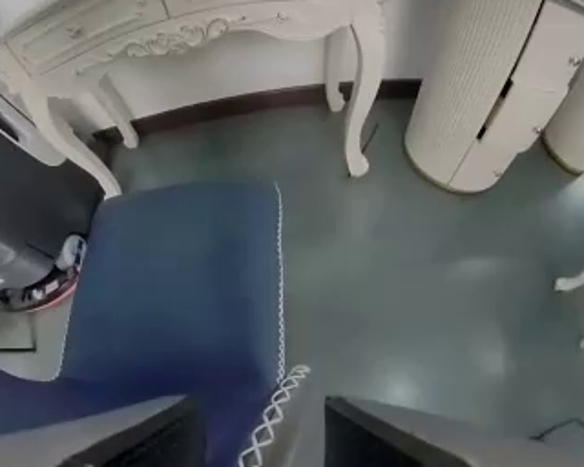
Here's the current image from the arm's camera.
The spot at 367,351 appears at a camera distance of 29.8 inches.
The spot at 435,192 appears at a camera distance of 40.0 inches.
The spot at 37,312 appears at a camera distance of 32.2 inches.
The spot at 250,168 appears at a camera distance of 43.3 inches.
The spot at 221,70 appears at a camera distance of 41.8 inches.
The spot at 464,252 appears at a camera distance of 35.3 inches.
